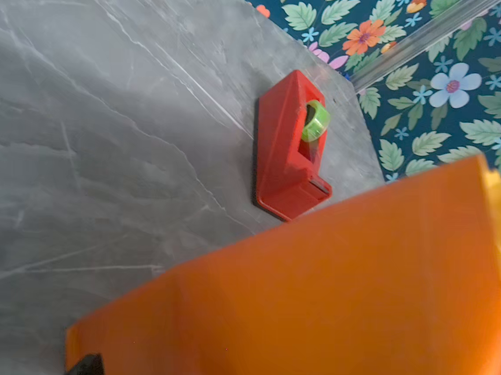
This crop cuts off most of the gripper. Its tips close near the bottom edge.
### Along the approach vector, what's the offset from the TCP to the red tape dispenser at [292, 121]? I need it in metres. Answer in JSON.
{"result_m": 0.262}

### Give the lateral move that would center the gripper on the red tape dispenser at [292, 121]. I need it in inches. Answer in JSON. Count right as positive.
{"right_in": 2.4}

